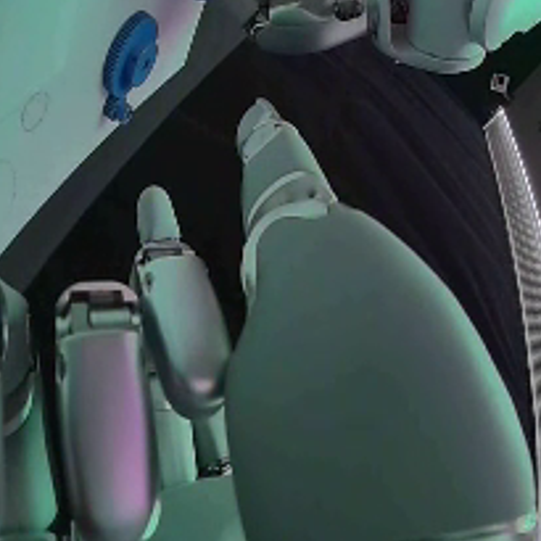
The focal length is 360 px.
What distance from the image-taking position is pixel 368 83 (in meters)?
1.543

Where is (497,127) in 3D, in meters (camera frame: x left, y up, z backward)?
(-1.996, 0.989, -2.678)

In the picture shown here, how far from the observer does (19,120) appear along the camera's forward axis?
169mm

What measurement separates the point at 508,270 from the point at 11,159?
208.8 centimetres

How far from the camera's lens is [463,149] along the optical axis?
2084mm

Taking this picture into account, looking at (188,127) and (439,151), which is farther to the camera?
(439,151)

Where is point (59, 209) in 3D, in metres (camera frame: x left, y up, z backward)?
(0.203, 0.047, -0.305)

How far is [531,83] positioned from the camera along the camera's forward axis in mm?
2508

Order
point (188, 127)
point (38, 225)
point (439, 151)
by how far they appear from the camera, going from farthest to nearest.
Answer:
1. point (439, 151)
2. point (188, 127)
3. point (38, 225)

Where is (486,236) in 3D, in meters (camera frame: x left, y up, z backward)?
(-1.131, 0.141, -1.670)

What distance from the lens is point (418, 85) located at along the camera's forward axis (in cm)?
209.0

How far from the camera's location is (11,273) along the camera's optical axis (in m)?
0.264

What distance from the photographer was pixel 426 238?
4.008ft

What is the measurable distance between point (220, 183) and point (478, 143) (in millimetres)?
2553

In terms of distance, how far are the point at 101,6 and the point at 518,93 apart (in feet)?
11.788

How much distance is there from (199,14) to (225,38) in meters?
0.195

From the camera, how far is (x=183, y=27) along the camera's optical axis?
343 millimetres

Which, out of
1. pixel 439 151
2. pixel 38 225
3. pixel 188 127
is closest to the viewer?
pixel 38 225

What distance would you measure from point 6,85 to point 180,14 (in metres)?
0.221

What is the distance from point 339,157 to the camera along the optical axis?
3.579 ft

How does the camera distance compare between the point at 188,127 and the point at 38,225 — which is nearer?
the point at 38,225

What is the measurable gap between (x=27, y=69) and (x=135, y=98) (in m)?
0.183
